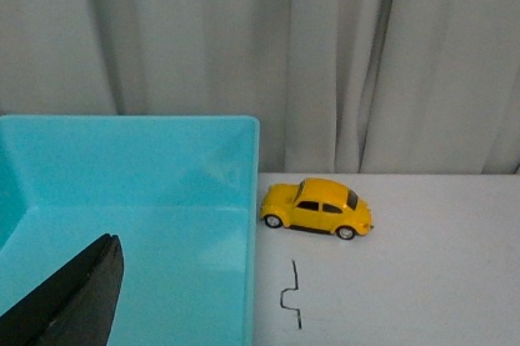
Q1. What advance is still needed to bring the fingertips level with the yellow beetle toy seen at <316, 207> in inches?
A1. around 11.2 in

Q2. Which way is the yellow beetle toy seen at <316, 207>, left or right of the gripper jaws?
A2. right

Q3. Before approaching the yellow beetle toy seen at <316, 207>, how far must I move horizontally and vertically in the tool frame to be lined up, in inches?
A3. right by 1.3 in and down by 8.6 in

